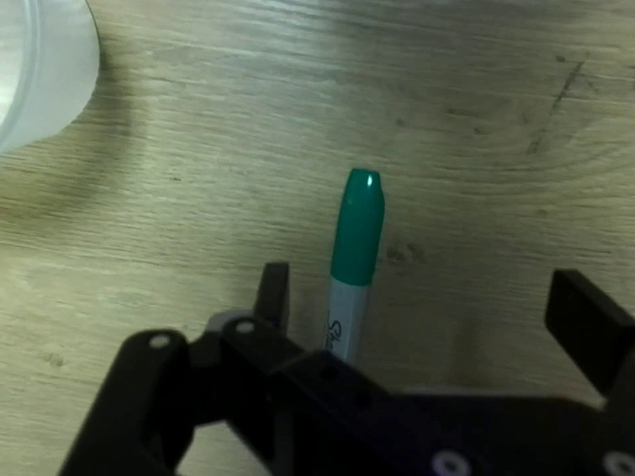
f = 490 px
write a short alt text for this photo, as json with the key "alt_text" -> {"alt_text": "a green-capped marker lying on a wood-grain surface near black gripper fingers, with part of a whitish container in the corner"}
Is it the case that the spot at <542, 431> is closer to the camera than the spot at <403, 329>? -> Yes.
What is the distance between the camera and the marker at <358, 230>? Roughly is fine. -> 222 mm.
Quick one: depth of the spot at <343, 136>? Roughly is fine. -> 222 mm.
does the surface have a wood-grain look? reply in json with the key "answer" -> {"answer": "yes"}
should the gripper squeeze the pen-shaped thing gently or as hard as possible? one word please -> gently
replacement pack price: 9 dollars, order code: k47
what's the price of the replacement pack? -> the replacement pack costs 9 dollars.
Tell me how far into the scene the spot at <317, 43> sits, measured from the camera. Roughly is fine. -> 214 mm.
